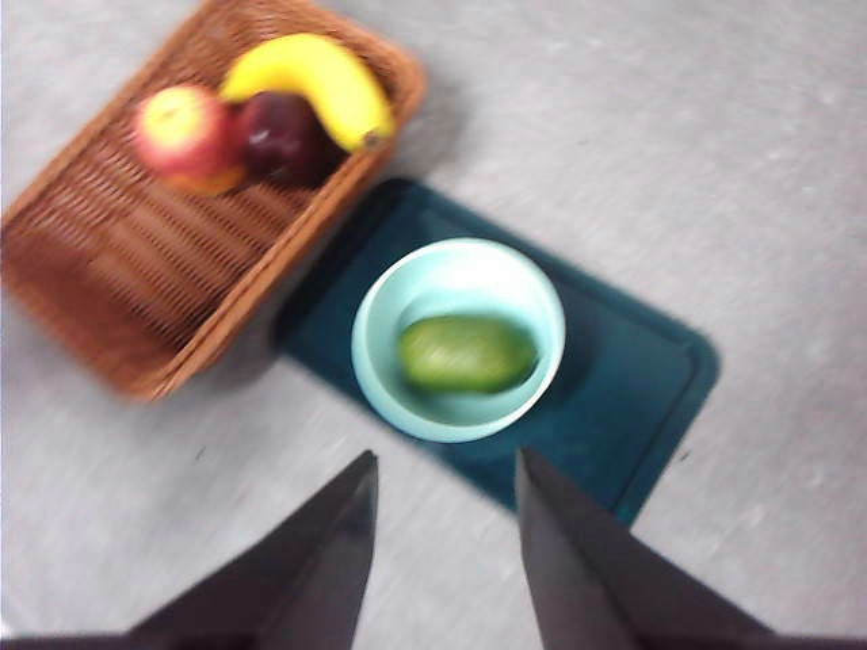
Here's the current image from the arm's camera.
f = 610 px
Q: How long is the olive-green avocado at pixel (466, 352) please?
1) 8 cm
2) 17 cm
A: 1)
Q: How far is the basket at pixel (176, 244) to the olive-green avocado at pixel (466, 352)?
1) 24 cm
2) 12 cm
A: 1)
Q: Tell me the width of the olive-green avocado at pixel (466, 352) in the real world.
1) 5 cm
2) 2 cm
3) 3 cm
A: 1)
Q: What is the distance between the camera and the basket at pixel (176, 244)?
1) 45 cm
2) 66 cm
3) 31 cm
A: 1)
